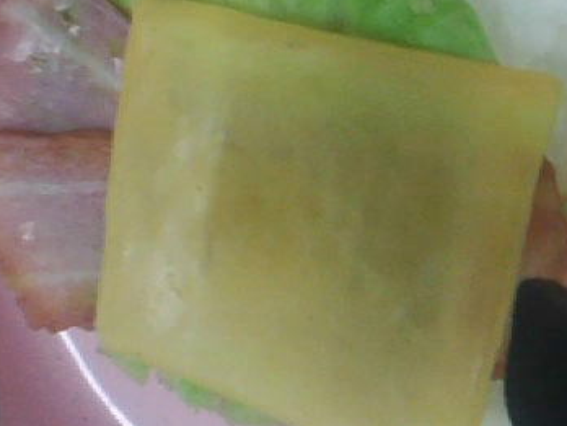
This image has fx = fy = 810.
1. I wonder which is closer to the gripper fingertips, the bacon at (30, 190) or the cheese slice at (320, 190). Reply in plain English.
The cheese slice is the closer one.
